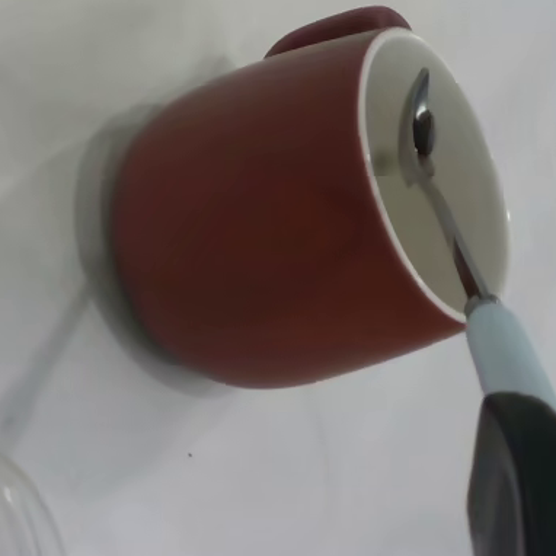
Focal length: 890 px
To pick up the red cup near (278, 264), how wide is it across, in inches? About 4.3 inches.
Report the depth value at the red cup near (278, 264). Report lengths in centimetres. About 20.9 centimetres.
